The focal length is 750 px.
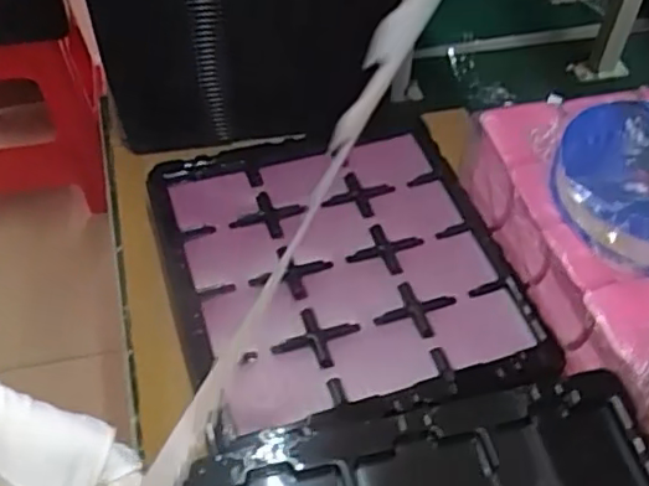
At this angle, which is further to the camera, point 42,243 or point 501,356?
point 42,243

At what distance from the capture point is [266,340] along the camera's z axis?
28.27 inches

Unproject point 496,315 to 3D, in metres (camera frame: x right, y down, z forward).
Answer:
(0.170, 0.071, 0.729)

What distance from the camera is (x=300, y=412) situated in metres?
0.670

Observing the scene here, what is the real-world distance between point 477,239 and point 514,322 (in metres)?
0.110

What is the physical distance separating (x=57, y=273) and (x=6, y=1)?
0.737 m

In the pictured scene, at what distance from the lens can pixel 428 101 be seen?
1.009 m

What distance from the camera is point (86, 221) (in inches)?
69.13

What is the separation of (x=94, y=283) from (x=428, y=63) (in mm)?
1134

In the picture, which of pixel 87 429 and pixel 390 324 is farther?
pixel 390 324

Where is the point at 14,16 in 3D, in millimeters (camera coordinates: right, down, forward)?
(-555, -405, 1364)

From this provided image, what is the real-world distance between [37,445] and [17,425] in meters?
0.017

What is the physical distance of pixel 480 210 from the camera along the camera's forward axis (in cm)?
81.8

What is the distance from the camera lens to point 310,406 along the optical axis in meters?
0.673

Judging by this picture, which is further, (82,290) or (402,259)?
(82,290)

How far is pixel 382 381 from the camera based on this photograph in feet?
2.251

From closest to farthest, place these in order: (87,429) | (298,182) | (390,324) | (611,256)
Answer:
(87,429) < (611,256) < (390,324) < (298,182)

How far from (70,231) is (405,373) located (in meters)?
1.302

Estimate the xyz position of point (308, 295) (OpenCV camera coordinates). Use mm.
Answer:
(-16, 53, 747)

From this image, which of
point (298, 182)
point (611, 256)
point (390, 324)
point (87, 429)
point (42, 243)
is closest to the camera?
point (87, 429)

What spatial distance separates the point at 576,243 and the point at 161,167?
0.448 metres

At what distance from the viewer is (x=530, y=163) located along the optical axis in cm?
74.9

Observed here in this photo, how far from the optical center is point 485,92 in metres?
1.008
